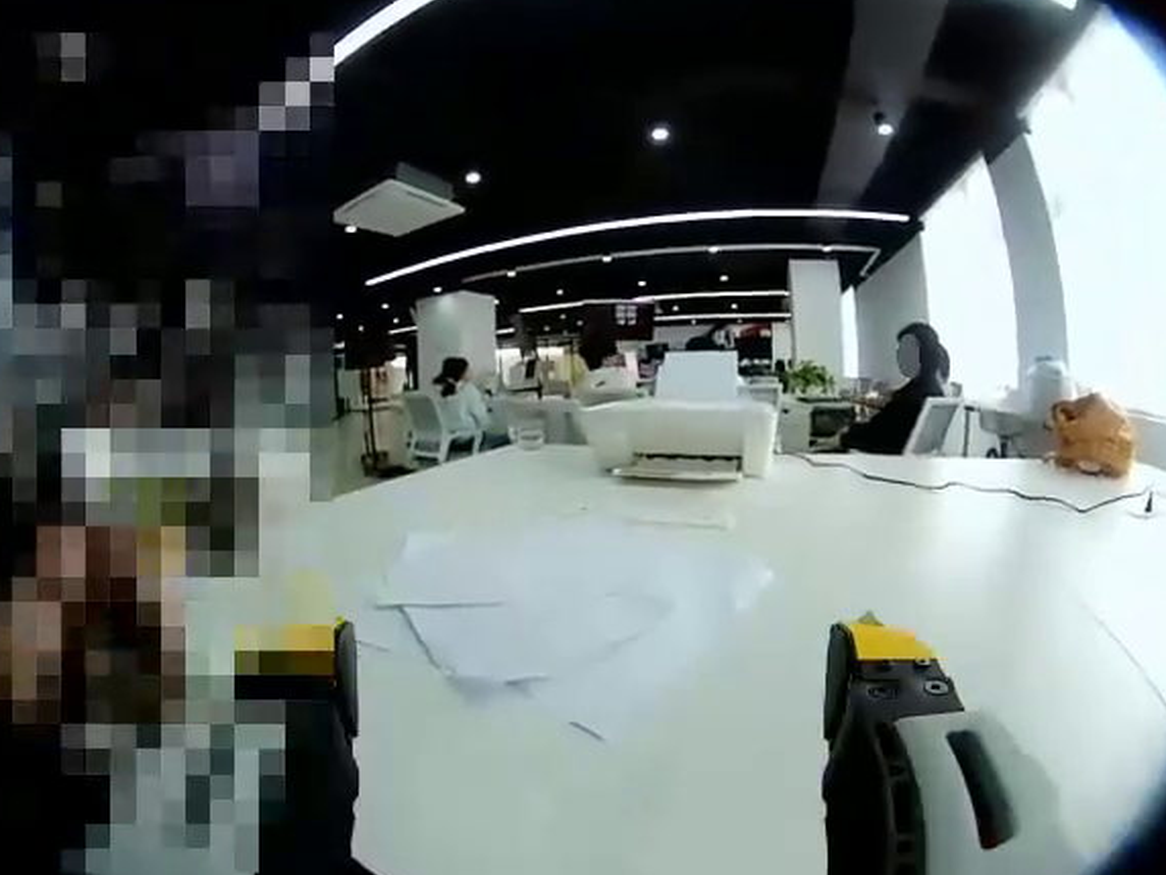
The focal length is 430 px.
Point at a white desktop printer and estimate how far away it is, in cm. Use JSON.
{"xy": [645, 439], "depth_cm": 93.8}
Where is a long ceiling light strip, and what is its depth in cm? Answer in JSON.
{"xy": [749, 213], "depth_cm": 365.9}
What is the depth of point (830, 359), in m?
5.024
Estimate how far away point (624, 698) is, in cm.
25.6
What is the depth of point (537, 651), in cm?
31.4
